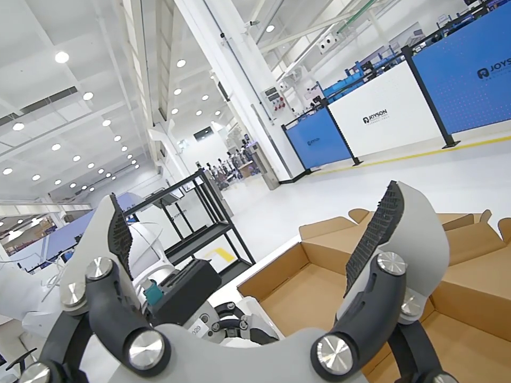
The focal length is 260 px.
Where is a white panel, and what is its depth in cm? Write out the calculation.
Position in the image: (382, 114)
Opposite edges: (343, 136), (423, 96)
Size in the image = sqrt((423 - 343)^2 + (136 - 96)^2) = 89 px
Physical size: about 102.4 cm
Distance = focal length * physical size / size in the image = 260 * 102.4 / 89 = 299.1 cm
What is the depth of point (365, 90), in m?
2.850
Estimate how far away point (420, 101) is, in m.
2.478
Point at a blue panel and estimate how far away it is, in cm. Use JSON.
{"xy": [509, 65], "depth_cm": 182.7}
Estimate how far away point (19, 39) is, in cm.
303.1
